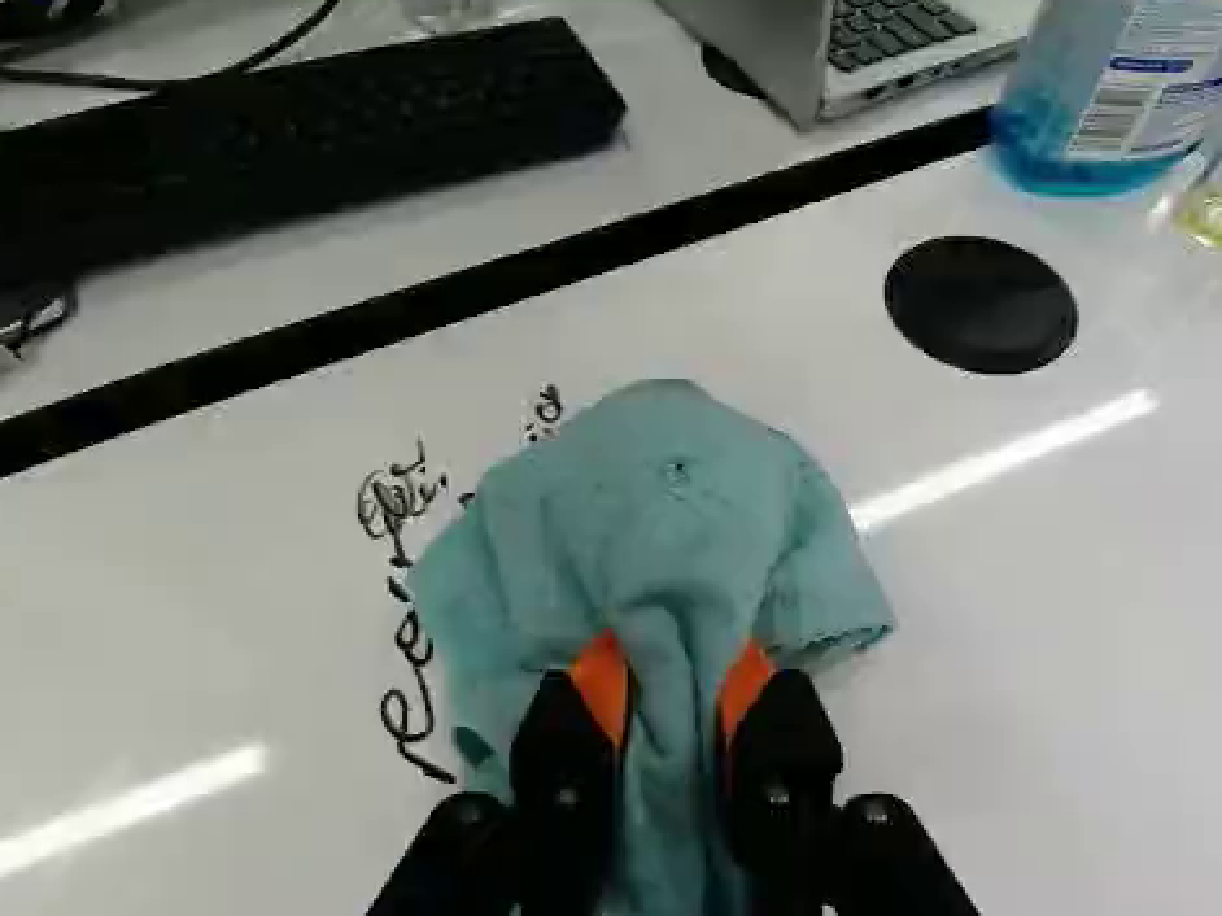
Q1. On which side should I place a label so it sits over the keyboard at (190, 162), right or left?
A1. Left

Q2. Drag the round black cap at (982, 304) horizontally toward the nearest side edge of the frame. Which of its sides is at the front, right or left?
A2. Right

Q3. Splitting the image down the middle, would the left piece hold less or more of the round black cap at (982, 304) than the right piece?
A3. Less

